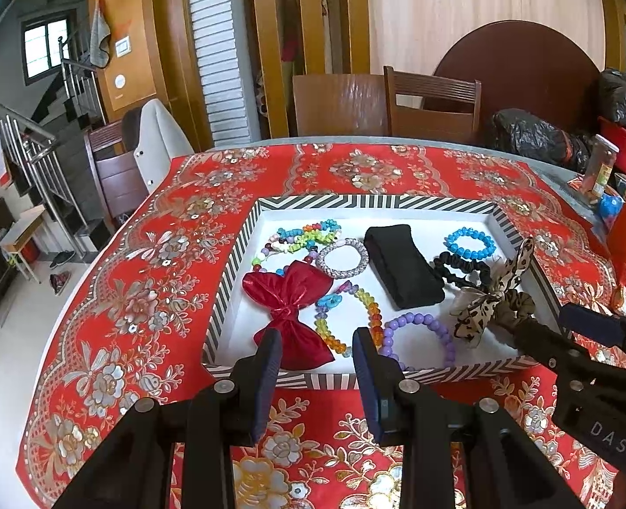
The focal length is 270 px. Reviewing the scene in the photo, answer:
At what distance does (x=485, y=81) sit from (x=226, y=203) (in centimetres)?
113.9

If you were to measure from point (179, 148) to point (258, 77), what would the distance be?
1.718ft

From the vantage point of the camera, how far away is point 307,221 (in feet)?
1.153

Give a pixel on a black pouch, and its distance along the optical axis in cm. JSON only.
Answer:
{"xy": [401, 265], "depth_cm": 24.8}

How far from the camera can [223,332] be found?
0.715 feet

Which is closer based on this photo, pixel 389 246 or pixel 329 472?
pixel 329 472

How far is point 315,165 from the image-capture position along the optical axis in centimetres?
49.5

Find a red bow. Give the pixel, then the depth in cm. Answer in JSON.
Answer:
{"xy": [292, 305], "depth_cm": 23.1}

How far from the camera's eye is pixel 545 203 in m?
0.379

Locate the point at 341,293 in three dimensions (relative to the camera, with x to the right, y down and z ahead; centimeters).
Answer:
(2.8, 3.8, 26.3)

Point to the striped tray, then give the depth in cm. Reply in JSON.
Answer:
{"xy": [248, 230], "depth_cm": 30.5}

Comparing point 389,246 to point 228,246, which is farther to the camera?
point 228,246

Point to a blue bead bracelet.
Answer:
[469, 243]

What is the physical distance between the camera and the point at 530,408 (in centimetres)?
14.8

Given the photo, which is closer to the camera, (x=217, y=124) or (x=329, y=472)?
(x=329, y=472)

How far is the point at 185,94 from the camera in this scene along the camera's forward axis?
921 mm

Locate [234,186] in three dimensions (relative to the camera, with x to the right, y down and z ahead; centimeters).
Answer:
(-14.0, -12.2, 45.9)

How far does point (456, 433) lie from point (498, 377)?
18.0 cm

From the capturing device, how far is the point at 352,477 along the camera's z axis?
140mm

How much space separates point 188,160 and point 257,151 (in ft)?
0.562

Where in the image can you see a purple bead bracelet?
(423, 336)

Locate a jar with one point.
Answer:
(599, 169)

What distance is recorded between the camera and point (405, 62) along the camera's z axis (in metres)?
0.900
